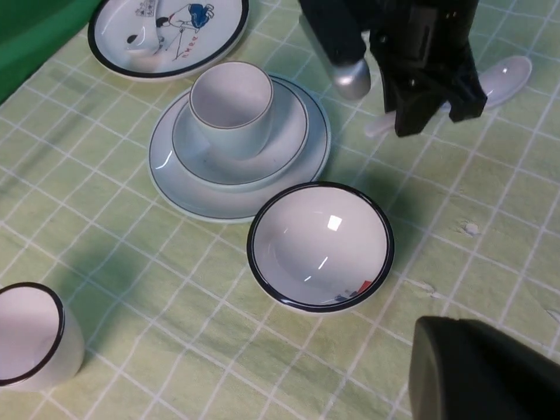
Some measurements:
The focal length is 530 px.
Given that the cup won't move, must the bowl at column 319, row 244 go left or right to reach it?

left

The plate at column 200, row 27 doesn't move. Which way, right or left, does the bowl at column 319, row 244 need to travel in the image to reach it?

left

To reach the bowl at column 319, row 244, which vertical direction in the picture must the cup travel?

up

